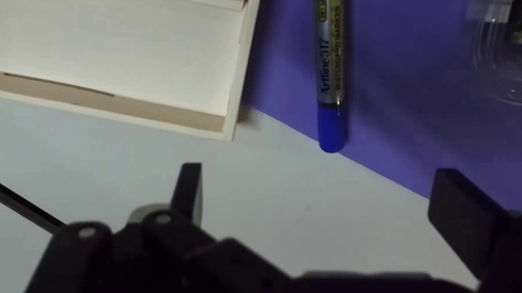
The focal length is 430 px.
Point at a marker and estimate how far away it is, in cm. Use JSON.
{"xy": [329, 49], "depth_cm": 25.5}
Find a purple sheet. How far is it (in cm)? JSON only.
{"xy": [400, 67], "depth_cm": 27.3}
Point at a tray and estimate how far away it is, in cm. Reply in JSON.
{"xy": [109, 37], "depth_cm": 28.2}
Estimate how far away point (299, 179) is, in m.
0.324
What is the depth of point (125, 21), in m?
0.276
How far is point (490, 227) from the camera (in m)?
0.126
